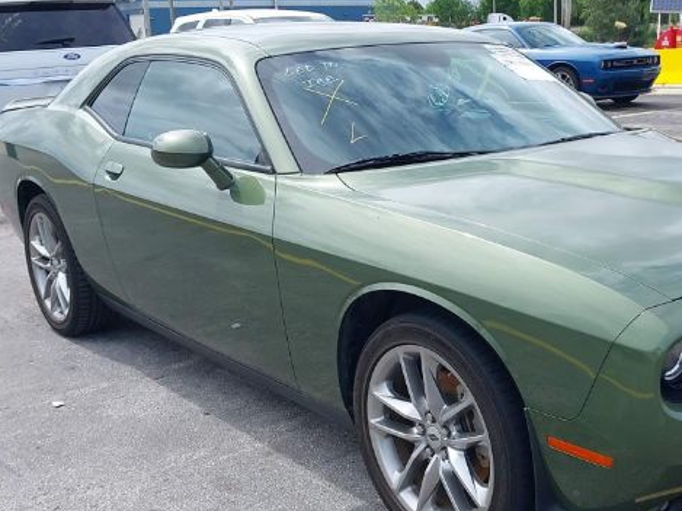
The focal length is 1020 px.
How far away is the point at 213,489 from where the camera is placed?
358cm

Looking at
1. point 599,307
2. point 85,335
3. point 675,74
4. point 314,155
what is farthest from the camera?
point 675,74

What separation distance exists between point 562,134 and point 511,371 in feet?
5.38

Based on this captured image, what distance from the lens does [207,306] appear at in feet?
12.8

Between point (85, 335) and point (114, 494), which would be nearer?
point (114, 494)

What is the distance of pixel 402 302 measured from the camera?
297 centimetres

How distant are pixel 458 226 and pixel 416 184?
463mm

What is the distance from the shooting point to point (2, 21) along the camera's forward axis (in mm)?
9881

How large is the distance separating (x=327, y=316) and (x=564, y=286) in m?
0.98

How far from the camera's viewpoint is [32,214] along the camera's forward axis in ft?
18.0

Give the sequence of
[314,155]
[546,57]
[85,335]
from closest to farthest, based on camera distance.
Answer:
[314,155] → [85,335] → [546,57]

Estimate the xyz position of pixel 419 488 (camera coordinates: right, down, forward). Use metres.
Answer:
(0.24, 0.71, 3.07)

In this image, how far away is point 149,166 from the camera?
424 centimetres

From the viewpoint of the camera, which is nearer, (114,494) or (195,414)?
(114,494)

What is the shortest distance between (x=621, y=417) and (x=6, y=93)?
8625mm

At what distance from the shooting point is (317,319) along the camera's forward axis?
326cm

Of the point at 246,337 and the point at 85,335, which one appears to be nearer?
the point at 246,337

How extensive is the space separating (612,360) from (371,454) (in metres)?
1.09

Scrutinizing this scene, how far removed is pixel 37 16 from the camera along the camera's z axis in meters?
10.0

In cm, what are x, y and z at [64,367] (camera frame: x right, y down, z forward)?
(-133, 55, 505)

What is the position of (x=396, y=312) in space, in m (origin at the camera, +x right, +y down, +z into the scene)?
(0.17, 0.17, 3.05)

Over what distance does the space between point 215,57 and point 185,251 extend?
0.75 m

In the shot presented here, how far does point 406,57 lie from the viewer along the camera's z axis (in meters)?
3.99
